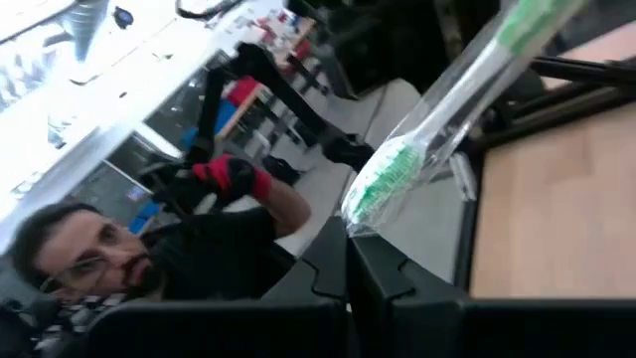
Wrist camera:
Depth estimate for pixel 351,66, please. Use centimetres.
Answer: 21.8 cm
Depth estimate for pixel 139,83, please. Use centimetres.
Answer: 425.9 cm
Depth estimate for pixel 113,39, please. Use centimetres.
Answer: 400.2 cm
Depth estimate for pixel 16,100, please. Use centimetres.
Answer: 342.3 cm
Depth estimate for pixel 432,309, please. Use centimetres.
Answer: 4.5 cm
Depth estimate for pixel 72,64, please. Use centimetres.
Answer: 373.3 cm
